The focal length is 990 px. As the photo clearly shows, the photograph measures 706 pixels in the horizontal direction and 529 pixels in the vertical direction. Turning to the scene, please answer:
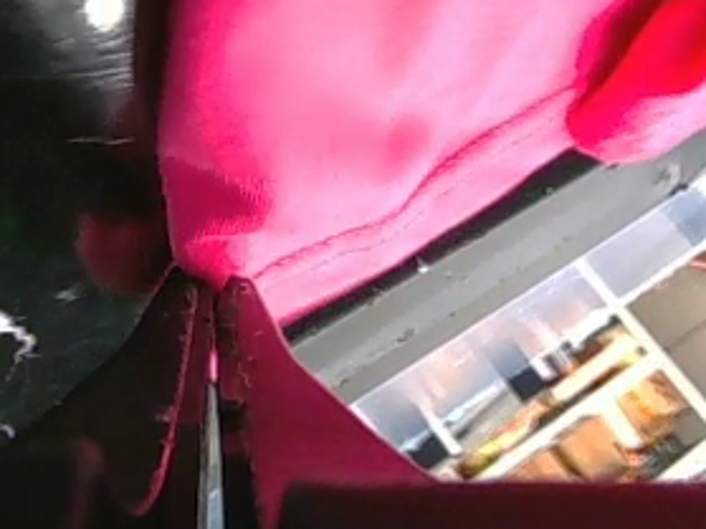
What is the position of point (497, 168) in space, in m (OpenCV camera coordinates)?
(0.028, -0.020, 0.203)

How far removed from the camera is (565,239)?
1.241ft

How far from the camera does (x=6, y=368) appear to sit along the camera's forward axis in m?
0.155

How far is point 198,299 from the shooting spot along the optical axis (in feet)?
0.416

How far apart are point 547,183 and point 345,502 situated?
0.874 feet

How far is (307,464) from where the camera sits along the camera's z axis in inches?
3.09

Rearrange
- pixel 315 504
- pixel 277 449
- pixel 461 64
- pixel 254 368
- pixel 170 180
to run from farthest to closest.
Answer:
pixel 461 64, pixel 170 180, pixel 254 368, pixel 277 449, pixel 315 504

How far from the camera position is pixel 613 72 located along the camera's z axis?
0.187 metres

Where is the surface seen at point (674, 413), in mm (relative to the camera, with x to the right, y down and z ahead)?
(1304, 600, 4320)

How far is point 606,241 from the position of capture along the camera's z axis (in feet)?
1.480

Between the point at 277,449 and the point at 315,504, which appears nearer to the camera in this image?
the point at 315,504

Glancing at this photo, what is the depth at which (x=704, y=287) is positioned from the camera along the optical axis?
493.5cm

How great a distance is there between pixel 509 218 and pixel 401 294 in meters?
0.040

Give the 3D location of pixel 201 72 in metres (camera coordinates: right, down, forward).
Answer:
(-0.017, -0.021, 0.105)

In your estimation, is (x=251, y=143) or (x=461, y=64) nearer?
(x=251, y=143)

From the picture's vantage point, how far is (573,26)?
167mm

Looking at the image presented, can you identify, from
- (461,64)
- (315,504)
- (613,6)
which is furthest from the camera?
(613,6)

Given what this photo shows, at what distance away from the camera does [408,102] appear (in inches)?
5.76

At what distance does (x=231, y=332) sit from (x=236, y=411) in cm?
2.3

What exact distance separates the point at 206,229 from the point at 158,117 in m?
0.019

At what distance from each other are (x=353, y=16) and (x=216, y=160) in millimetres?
24
